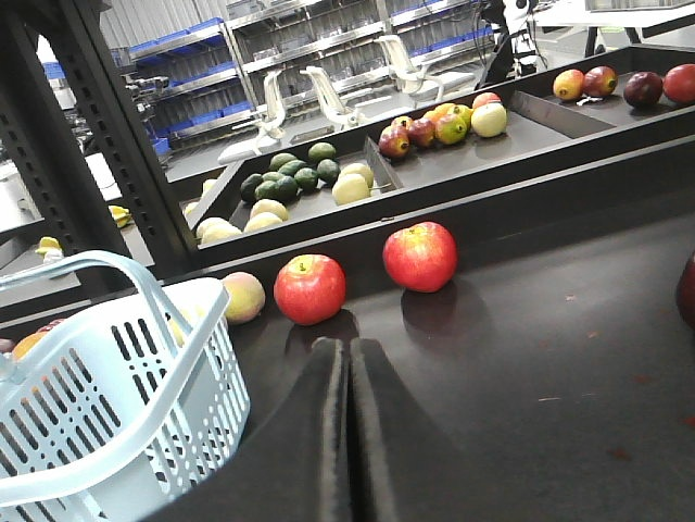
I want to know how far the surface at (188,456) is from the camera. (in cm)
43.5
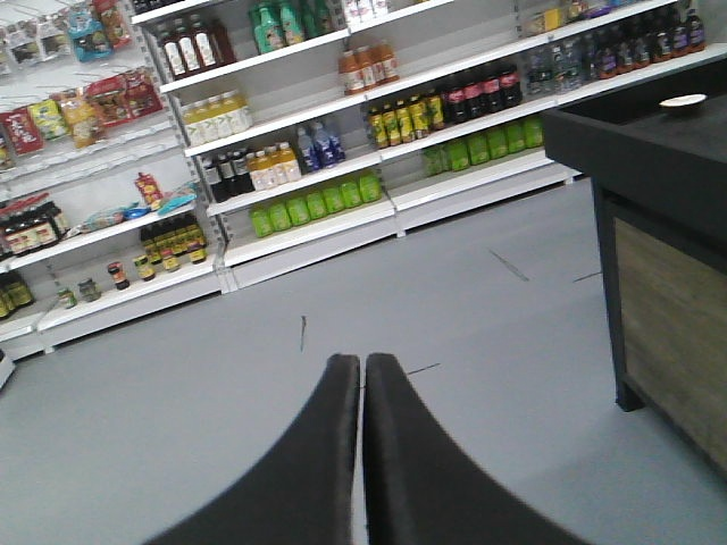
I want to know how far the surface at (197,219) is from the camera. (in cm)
308.5
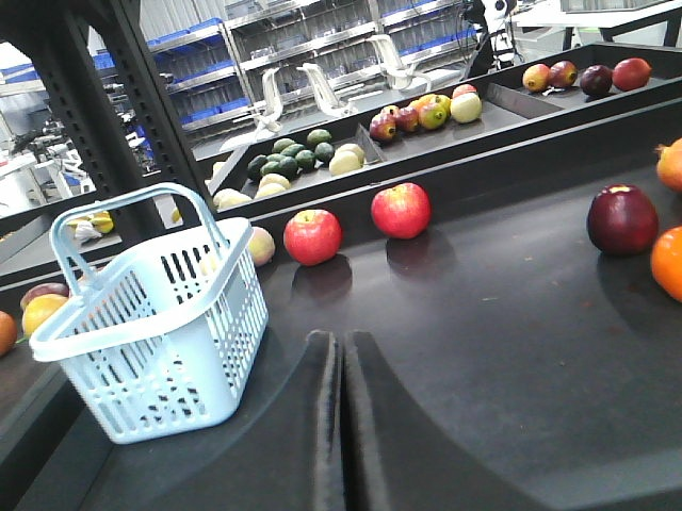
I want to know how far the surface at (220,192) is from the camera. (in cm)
122.4
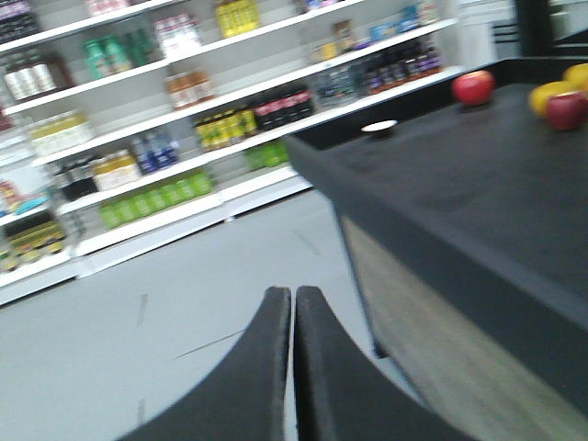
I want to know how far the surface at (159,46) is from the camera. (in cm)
279.9
